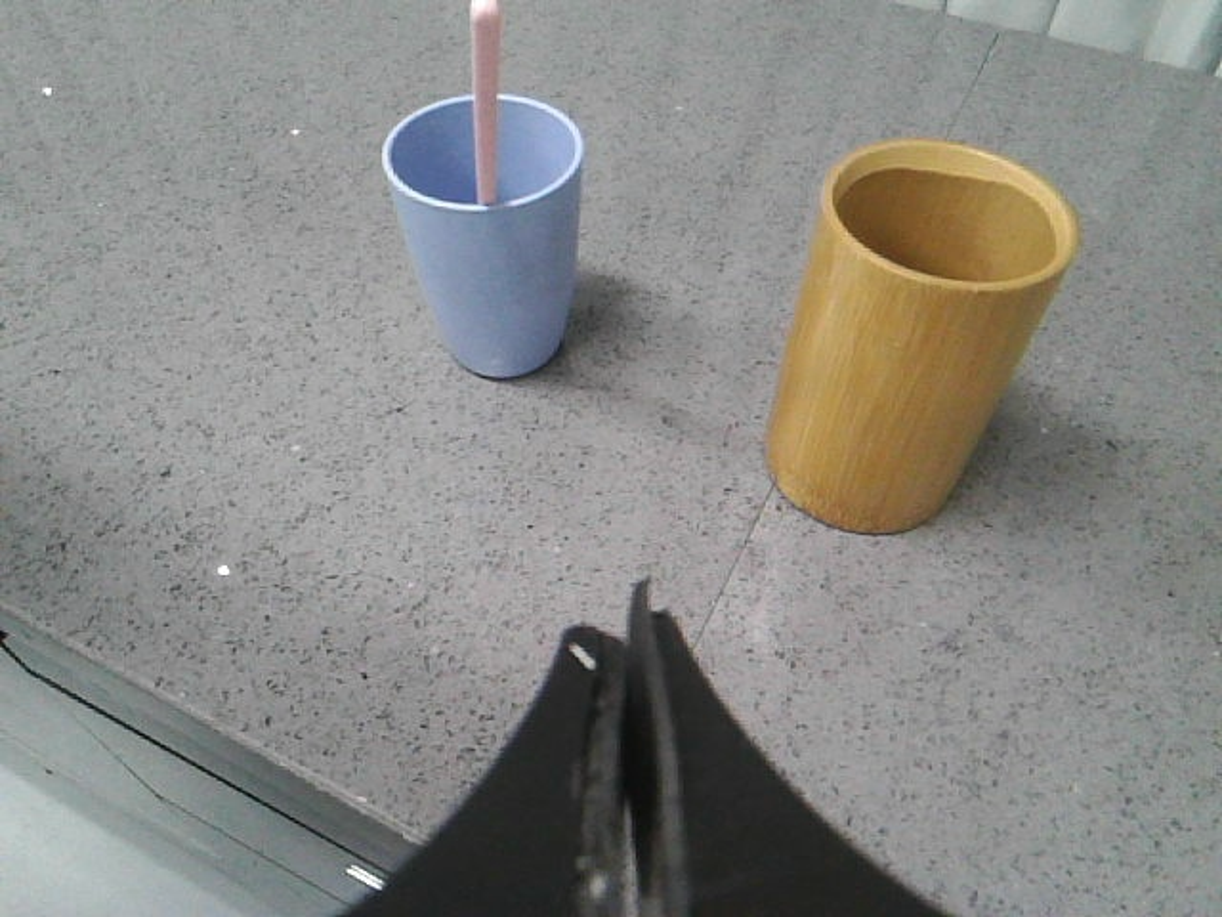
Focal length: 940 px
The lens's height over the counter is 0.317 m.
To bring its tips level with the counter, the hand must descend 0.207 m.
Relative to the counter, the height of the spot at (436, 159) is 0.086 m.
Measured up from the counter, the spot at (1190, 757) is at 0.000 m.
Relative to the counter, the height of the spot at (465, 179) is 0.072 m.
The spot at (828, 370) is 0.079 m above the counter.
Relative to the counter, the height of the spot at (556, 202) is 0.099 m.
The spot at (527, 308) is 0.049 m above the counter.
